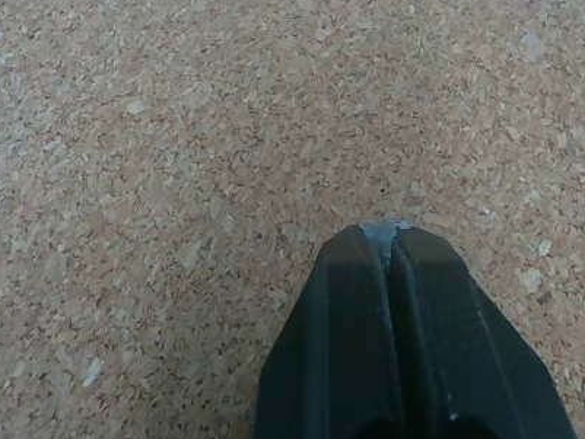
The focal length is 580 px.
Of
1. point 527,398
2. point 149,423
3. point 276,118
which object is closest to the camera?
point 527,398

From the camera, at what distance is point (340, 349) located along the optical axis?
0.220ft

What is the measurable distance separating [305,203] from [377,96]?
0.03 m

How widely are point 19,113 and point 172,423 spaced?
73 millimetres

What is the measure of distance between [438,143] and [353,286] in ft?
0.16

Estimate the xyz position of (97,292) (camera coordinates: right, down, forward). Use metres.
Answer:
(-0.035, 0.013, 0.107)

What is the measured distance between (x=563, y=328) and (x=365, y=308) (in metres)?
0.05

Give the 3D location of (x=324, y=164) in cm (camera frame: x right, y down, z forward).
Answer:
(0.7, -1.1, 11.5)

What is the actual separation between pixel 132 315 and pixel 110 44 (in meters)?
0.06

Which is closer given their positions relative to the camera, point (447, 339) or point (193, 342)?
point (447, 339)

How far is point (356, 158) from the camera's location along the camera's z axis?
11.4cm

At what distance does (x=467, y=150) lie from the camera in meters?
0.11

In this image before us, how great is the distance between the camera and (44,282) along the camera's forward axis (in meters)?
0.11

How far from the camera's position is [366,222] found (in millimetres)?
108

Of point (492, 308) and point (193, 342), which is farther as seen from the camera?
point (193, 342)

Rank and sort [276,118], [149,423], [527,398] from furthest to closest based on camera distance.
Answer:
[276,118], [149,423], [527,398]

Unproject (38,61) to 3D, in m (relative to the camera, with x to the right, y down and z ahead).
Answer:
(-0.056, -0.035, 0.130)

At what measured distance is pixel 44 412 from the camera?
0.325 ft

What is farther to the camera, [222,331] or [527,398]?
[222,331]

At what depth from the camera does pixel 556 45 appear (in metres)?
0.12

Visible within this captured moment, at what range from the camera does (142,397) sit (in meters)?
0.10

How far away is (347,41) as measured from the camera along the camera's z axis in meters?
0.13

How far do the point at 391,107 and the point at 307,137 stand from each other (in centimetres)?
1.9
